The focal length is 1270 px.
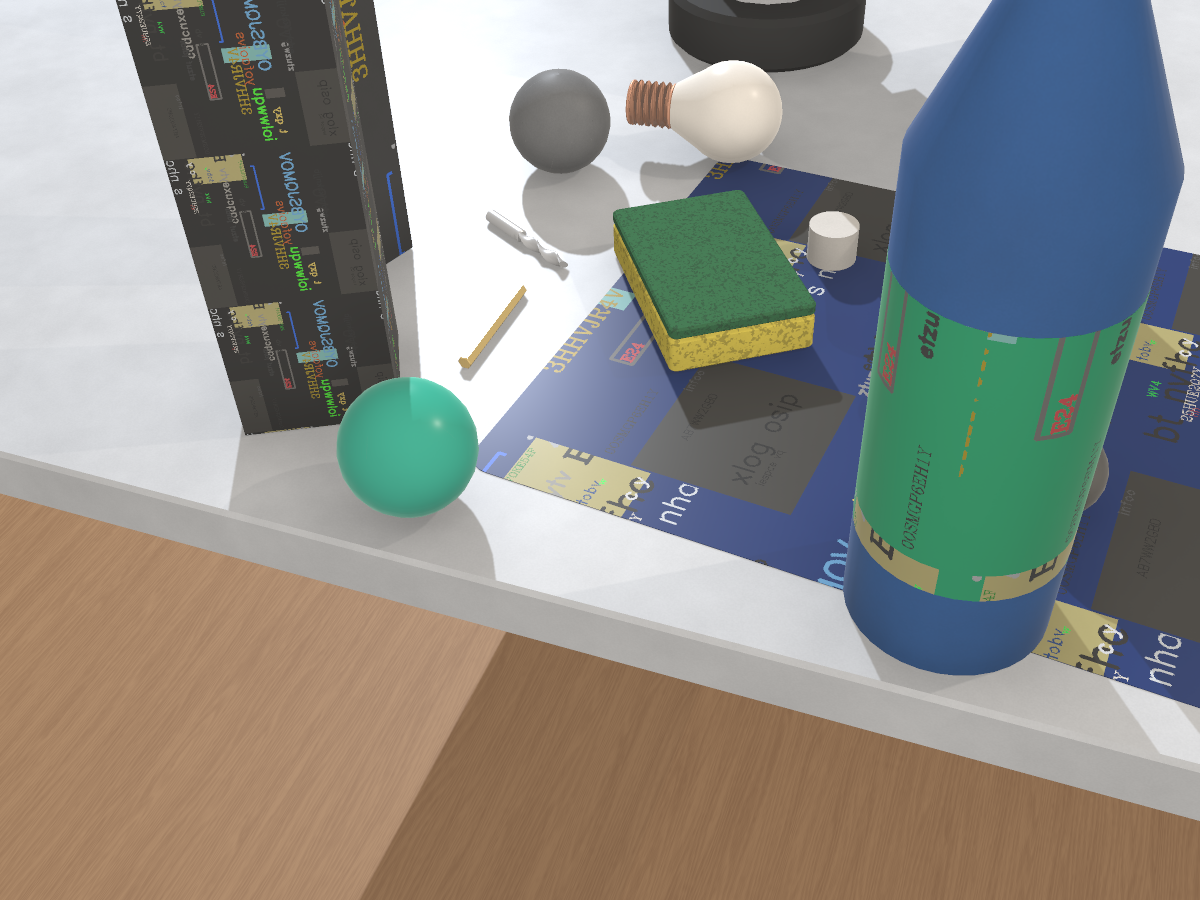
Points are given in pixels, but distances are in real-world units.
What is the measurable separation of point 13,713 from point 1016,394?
1422mm

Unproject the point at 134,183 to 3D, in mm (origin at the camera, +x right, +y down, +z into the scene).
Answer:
(-269, -154, 736)

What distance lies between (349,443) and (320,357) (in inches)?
2.61

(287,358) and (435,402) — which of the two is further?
(287,358)

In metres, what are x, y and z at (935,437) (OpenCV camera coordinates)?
(0.102, -0.004, 0.389)

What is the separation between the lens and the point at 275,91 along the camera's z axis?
0.462 m

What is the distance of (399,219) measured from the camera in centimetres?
65.7

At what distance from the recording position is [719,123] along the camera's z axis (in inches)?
27.22

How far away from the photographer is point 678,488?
1.740 feet

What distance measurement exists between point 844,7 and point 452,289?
1.112ft

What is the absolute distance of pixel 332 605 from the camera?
1.599m

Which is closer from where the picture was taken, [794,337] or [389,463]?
[389,463]

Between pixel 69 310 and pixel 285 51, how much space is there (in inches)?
10.09

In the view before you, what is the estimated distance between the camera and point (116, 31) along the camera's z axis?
35.27 inches

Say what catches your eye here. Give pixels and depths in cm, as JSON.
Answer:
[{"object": "ball", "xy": [559, 121], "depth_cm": 68.6}, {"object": "sponge", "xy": [712, 280], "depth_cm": 59.7}]

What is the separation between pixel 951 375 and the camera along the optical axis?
14.63 inches

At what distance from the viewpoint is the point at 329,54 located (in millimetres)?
456

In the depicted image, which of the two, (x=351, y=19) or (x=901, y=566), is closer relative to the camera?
(x=901, y=566)
